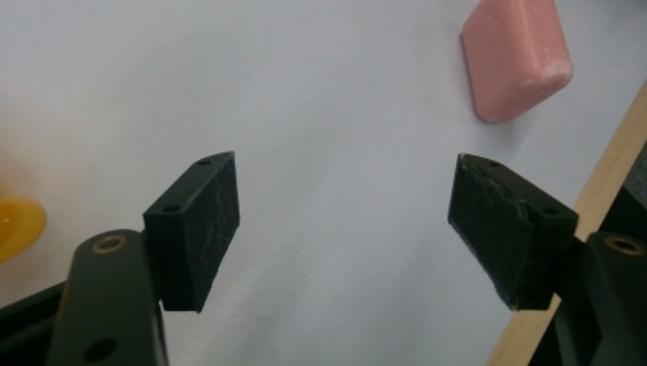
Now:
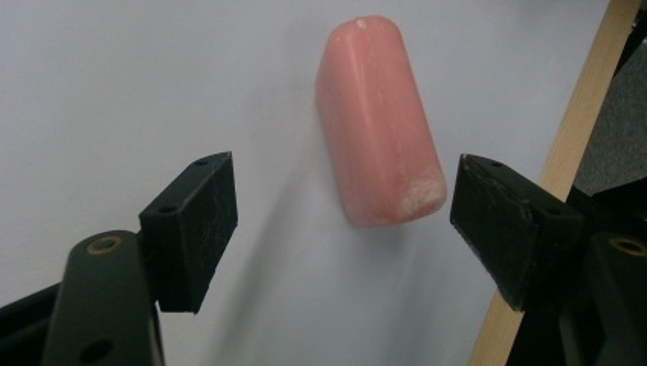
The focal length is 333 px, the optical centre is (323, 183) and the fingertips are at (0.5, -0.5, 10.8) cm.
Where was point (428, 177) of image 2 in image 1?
[563, 59]
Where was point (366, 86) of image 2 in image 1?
[525, 2]
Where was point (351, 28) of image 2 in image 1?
out of view
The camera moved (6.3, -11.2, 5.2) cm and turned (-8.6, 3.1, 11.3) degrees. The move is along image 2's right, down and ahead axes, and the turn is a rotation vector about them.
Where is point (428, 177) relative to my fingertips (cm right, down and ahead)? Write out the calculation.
Match in image 1: (563, 59)
Lens distortion: small
Corrected for the turn = (563, 59) rotated by (8.6, -3.1, -11.3) degrees = (520, -42)
Disparity in y = -42 − 177 = -219 px
Pixels from centre = -42 − 183 = -225 px
Depth = (focal length × move down − pixels from centre × move ahead) / disparity = (333 × (-11.2) − (-225) × 5.2) / (-219) = (-3729.6 − (-1170)) / (-219) = -2559.6 / (-219) = 11.7 cm
Right of the camera = (x − centre x) × depth / focal length = (428 − 323) × 11.7 / 333 = 3.7 cm
Down from the camera = (y − centre y) × depth / focal length = (177 − 183) × 11.7 / 333 = -0.2 cm
Offset = (right, down, depth) − fingertips = (3.7, -0.2, 11.7) − (0.5, -0.5, 10.8) = (3.2, 0.3, 0.9) cm
Between the fingers? maybe
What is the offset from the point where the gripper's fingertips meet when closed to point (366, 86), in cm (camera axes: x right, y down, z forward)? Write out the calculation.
Match in image 1: (525, 2)
Lens distortion: small
Corrected for the turn = (525, 2) rotated by (8.6, -3.1, -11.3) degrees = (475, -101)
Disparity in y = -101 − 86 = -187 px
Pixels from centre = -101 − 183 = -284 px
Depth = (focal length × move down − pixels from centre × move ahead) / disparity = (333 × (-11.2) − (-284) × 5.2) / (-187) = (-3729.6 − (-1476.8)) / (-187) = -2252.8 / (-187) = 12.0 cm
Right of the camera = (x − centre x) × depth / focal length = (366 − 323) × 12.0 / 333 = 1.5 cm
Down from the camera = (y − centre y) × depth / focal length = (86 − 183) × 12.0 / 333 = -3.5 cm
Offset = (right, down, depth) − fingertips = (1.5, -3.5, 12.0) − (0.5, -0.5, 10.8) = (1.0, -3.0, 1.2) cm
Between the fingers? no
